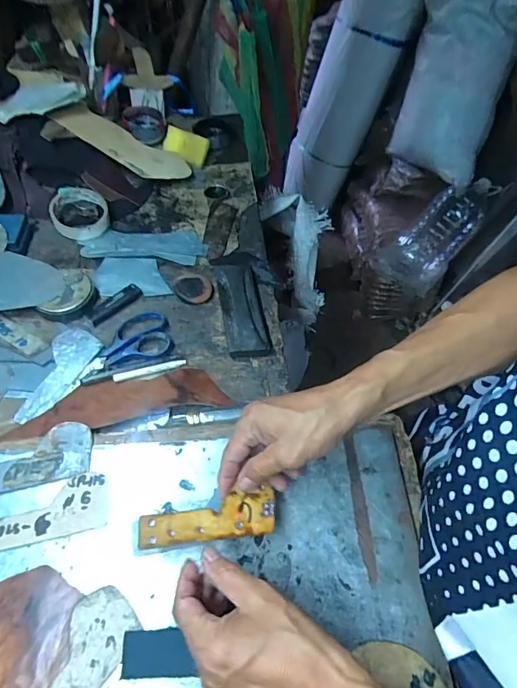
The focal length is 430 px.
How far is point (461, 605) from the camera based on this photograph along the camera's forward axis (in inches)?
12.15

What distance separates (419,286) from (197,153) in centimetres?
108.2

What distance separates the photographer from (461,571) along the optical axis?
0.31 metres

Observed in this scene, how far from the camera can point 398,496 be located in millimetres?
422

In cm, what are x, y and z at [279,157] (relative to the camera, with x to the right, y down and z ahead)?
(4.5, -39.0, 89.7)

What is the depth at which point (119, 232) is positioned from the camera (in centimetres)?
68.9

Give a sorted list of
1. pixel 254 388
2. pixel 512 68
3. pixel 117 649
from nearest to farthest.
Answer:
pixel 117 649 < pixel 254 388 < pixel 512 68

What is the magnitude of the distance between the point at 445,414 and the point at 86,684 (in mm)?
455

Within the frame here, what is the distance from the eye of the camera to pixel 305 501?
0.42 meters

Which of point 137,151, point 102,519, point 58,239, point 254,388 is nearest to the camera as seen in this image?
point 102,519

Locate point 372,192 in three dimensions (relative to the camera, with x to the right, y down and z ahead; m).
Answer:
(0.472, -0.624, 1.772)

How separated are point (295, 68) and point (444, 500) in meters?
0.92

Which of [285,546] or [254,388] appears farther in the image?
[254,388]

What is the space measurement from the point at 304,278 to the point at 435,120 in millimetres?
989

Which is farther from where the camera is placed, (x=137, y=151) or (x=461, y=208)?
(x=461, y=208)

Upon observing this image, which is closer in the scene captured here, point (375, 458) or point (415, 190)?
point (375, 458)

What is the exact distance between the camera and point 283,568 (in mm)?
390

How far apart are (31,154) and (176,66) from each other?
2.778 feet

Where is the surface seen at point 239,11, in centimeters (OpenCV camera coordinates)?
(-3.4, -57.5, 74.3)

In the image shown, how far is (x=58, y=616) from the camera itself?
0.36 metres

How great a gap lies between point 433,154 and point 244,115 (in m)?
1.04

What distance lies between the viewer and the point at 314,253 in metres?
0.94

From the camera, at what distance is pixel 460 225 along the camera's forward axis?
4.989ft
